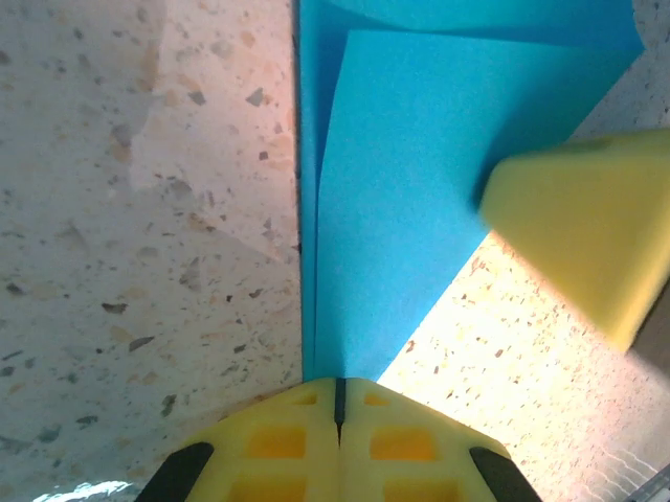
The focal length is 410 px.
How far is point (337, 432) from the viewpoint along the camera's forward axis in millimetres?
66

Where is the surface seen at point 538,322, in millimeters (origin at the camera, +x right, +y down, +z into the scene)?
(71, 25, 142)

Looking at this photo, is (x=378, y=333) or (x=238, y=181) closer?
(x=238, y=181)

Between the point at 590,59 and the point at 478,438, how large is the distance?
0.10m

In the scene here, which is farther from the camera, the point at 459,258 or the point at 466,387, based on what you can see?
the point at 466,387

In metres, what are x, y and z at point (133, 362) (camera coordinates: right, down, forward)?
(-0.032, 0.018, 0.064)

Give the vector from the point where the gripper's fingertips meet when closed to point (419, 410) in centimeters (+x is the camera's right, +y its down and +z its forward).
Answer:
(1.4, -0.5, -2.0)

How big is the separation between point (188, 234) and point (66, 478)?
0.146 feet

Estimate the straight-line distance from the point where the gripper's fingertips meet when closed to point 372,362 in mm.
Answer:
11

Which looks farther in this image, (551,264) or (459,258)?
(459,258)

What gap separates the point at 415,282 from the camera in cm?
9.5

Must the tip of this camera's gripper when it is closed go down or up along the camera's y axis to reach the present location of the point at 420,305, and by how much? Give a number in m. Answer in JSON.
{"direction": "up", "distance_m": 0.021}

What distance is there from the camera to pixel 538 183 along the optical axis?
0.259 ft

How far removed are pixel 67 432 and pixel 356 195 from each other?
0.06 m

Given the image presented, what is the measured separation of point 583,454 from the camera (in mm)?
241

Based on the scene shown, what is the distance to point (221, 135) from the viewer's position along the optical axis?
60 millimetres

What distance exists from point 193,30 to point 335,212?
0.120 feet

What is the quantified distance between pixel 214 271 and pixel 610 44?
11.3 cm

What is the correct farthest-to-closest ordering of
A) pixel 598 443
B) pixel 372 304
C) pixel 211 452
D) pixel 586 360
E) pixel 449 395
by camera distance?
1. pixel 598 443
2. pixel 586 360
3. pixel 449 395
4. pixel 372 304
5. pixel 211 452

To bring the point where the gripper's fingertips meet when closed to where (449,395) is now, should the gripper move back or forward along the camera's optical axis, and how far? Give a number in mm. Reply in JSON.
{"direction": "forward", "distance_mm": 32}

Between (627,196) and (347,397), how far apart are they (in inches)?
2.38

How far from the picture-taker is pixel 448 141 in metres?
0.08

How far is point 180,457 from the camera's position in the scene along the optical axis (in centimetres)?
5.9

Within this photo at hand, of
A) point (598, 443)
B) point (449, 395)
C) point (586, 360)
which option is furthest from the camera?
point (598, 443)

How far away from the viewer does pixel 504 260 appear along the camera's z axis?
0.376ft

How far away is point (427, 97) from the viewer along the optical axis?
77 mm

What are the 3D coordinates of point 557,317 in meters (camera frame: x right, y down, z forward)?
(0.082, 0.025, 0.149)
